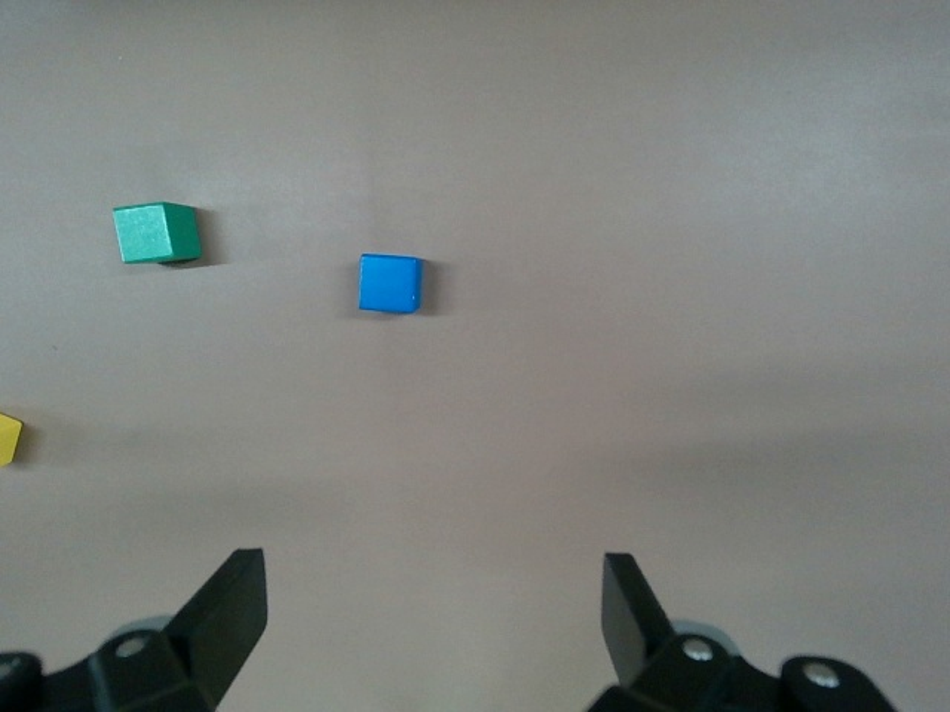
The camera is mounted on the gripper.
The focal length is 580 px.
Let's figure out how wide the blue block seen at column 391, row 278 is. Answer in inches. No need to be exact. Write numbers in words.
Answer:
two inches
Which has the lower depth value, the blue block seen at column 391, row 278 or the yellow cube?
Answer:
the blue block
